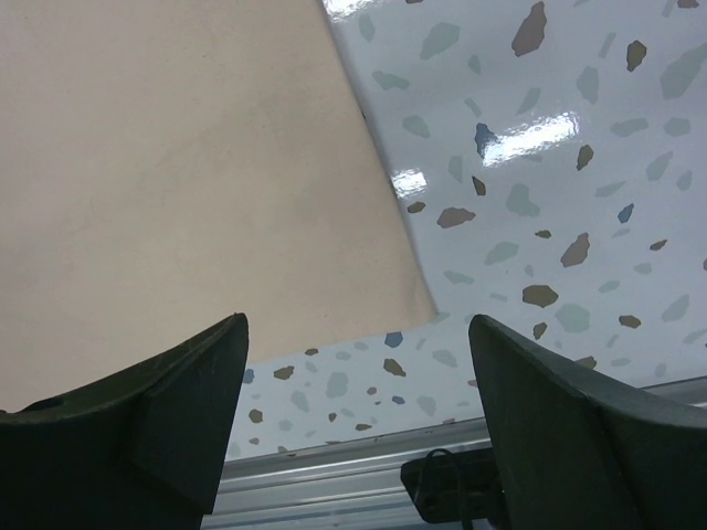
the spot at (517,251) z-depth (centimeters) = 25.2
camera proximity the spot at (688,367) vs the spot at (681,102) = spot at (681,102)
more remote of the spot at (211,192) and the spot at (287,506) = spot at (287,506)
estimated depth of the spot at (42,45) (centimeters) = 23.0
